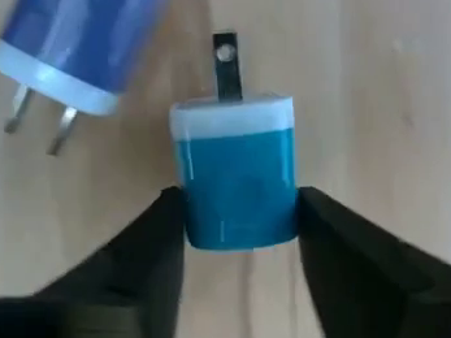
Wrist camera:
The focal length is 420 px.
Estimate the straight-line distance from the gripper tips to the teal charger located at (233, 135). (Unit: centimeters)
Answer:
Roughly 2.3 centimeters.
